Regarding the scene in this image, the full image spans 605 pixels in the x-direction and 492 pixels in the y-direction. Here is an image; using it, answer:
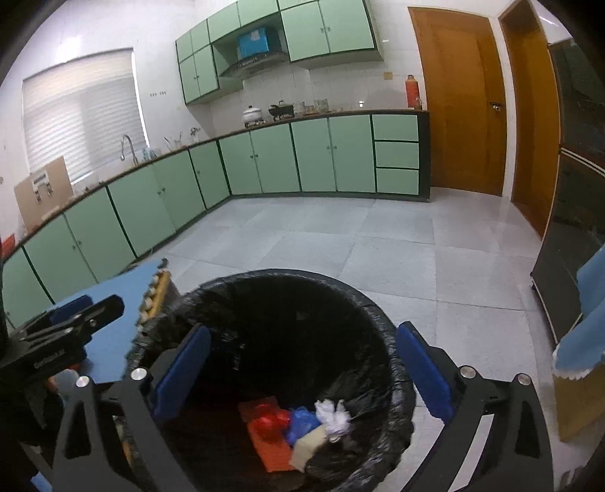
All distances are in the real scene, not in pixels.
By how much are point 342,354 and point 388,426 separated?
0.160 m

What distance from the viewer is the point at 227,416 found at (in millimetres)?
330

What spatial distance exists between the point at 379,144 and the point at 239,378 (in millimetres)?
1867

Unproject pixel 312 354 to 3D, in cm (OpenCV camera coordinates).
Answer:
(1.6, 15.8, 35.7)

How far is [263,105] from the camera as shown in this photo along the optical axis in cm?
233.9

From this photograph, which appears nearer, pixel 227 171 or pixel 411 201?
pixel 411 201

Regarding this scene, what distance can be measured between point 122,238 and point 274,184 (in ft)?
5.139

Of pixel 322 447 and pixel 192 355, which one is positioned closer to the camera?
pixel 192 355

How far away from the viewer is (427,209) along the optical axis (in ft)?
5.401

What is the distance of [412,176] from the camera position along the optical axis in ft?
5.518

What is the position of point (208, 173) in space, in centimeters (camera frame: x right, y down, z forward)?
(-102.1, -90.7, 225.2)

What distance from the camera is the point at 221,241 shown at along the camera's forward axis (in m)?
1.724

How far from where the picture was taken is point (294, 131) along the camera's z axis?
1.887 meters

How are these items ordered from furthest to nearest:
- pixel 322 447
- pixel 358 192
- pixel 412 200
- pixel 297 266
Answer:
pixel 358 192, pixel 412 200, pixel 297 266, pixel 322 447

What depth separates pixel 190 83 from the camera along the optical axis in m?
2.012

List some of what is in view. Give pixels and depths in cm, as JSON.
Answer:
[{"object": "cream block", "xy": [308, 445], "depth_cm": 27.5}, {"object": "blue foam mat", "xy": [134, 291], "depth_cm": 39.0}, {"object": "black bag", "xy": [378, 318], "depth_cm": 24.9}, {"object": "blue bag", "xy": [303, 420], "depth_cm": 34.6}, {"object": "red wrapper", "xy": [270, 422], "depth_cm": 34.7}]

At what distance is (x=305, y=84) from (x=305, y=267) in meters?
2.073

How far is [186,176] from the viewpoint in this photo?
6.539 feet
